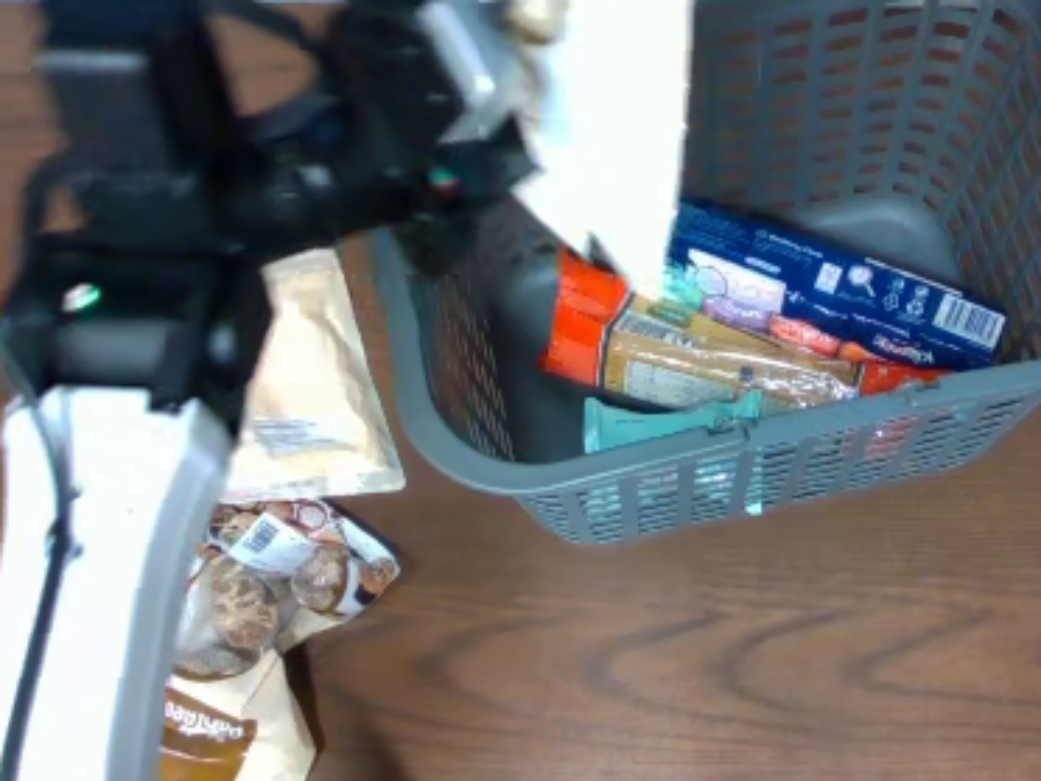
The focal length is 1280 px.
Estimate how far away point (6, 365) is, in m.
0.44
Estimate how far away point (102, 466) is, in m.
0.43
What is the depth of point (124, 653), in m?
0.42
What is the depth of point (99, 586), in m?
0.42
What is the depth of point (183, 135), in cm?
46.8
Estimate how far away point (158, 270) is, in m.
0.46
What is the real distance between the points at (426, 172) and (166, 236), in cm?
10.7
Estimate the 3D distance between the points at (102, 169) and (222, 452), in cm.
11.0
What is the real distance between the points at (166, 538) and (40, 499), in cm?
4.1
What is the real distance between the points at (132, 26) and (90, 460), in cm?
15.0
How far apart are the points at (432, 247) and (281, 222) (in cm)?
6.3
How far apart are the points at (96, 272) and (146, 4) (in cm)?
9.6
